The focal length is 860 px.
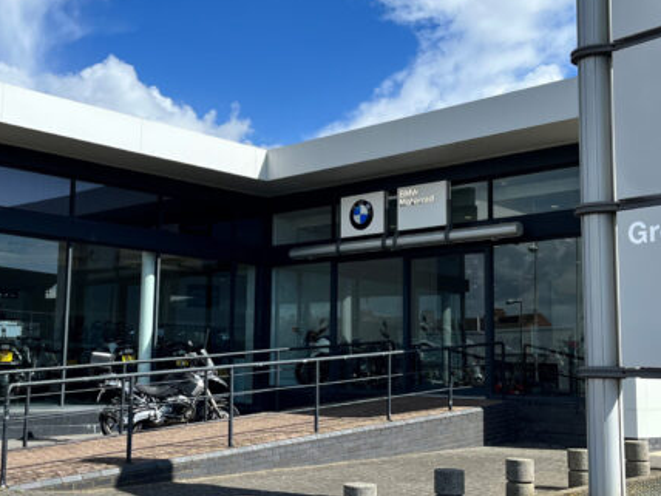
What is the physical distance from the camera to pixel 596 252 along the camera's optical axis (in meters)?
7.96

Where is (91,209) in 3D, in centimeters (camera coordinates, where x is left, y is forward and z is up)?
(409, 1451, 66)

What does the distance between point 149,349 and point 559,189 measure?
7.54 meters

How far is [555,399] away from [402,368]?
125 inches

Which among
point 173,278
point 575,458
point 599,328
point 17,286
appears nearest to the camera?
point 599,328

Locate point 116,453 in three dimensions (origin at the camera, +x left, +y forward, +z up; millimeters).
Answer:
(2485, 9883, -2387)

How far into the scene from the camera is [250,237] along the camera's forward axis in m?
17.5

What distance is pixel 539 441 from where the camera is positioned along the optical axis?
13.5 metres

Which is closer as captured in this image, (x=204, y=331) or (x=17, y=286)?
(x=17, y=286)

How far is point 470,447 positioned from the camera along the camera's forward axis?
12816mm

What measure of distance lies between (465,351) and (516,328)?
3.31 feet

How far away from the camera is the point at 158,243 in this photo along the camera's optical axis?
15.4 m

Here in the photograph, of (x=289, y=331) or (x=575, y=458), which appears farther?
(x=289, y=331)

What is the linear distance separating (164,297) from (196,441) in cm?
540

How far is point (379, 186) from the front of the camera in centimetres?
1621

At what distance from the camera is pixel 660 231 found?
7.55m

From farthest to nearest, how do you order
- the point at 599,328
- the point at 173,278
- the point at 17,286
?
the point at 173,278 > the point at 17,286 > the point at 599,328

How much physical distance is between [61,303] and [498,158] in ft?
25.0

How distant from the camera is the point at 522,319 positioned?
14.3 meters

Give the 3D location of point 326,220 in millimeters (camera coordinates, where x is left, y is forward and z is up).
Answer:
(87, 17130, 550)

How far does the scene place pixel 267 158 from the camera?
1616cm

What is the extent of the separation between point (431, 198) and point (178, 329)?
5.22 metres

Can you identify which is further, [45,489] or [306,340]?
[306,340]
